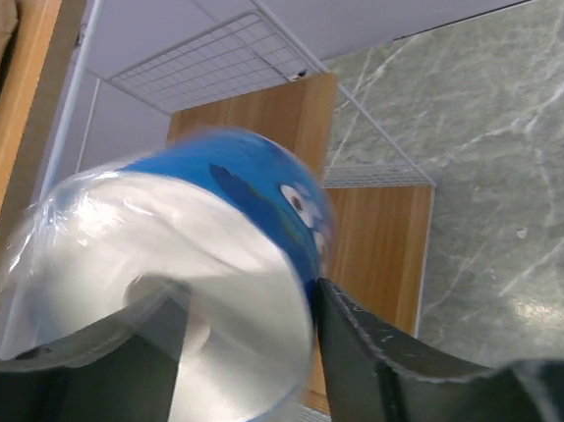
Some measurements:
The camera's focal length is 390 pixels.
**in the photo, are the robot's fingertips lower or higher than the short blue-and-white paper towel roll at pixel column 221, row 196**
lower

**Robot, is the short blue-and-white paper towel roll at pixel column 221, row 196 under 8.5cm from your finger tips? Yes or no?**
yes

